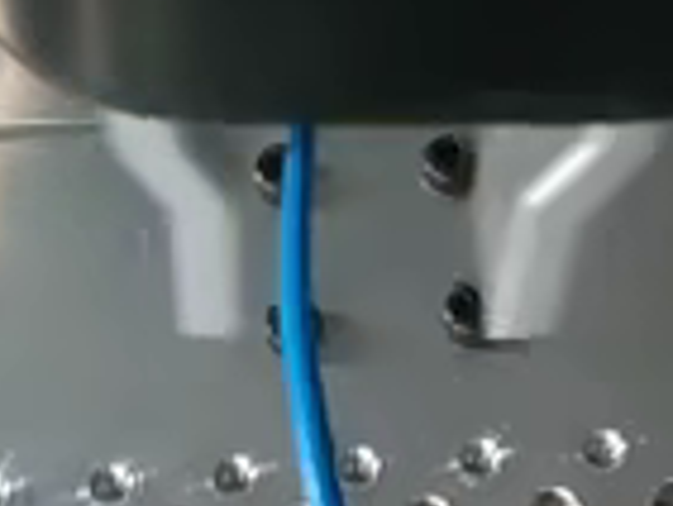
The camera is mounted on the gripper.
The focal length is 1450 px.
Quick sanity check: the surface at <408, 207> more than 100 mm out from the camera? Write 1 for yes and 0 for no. 1
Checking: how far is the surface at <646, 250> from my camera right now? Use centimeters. approximately 25.6 cm
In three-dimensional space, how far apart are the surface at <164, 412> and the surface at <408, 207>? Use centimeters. approximately 5.7 cm
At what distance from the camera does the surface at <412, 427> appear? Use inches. approximately 9.4 in
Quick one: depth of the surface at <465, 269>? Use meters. approximately 0.252 m
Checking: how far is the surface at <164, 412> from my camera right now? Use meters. approximately 0.238 m
